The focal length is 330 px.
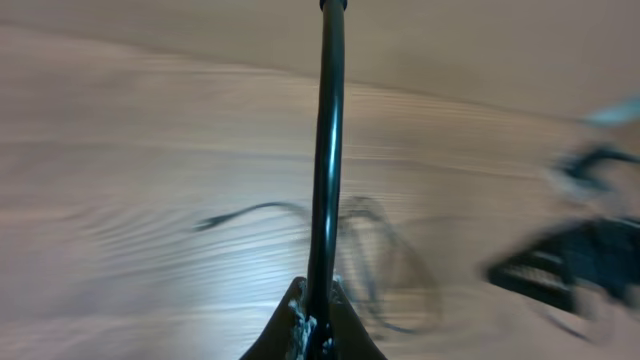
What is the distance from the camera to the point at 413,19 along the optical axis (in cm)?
49.3

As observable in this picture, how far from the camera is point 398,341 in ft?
1.504

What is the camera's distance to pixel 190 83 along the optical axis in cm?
49.5

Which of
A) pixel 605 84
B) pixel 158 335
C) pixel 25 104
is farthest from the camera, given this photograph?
pixel 605 84

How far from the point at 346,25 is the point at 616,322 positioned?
0.747m

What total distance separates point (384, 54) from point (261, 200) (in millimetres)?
325

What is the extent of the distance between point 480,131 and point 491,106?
9.4 centimetres

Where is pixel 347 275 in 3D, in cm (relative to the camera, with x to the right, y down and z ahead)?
(3.8, 13.7, 46.9)

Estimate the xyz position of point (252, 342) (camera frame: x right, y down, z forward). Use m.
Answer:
(-0.083, 0.197, 0.394)

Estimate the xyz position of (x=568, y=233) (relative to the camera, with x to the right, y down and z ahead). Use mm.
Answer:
(200, 43, 260)

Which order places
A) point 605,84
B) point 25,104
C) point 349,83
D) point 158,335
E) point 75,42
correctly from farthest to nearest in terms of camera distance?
point 605,84, point 349,83, point 75,42, point 25,104, point 158,335

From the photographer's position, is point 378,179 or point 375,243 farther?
point 378,179

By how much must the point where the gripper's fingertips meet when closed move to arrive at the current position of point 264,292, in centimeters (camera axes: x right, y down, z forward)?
(-7.2, 11.1, 32.5)

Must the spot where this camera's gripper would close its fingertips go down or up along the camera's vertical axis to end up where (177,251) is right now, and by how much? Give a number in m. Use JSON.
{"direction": "down", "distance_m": 0.054}

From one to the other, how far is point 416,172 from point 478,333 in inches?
10.95

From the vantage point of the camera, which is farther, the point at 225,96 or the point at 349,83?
the point at 349,83

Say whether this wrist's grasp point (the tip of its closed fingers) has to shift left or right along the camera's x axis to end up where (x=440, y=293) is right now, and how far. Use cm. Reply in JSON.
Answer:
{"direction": "right", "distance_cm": 19.0}

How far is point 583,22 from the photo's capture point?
1.730 feet

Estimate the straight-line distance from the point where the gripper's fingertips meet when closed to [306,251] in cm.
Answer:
37.1

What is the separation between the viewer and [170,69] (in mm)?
492

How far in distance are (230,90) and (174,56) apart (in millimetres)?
99

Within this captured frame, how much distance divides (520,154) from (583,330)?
0.356 metres

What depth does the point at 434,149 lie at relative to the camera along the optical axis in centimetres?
62.3

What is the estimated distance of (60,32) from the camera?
17.87 inches

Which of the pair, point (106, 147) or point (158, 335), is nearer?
point (158, 335)

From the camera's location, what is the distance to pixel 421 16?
0.488m

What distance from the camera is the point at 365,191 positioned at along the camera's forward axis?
532mm
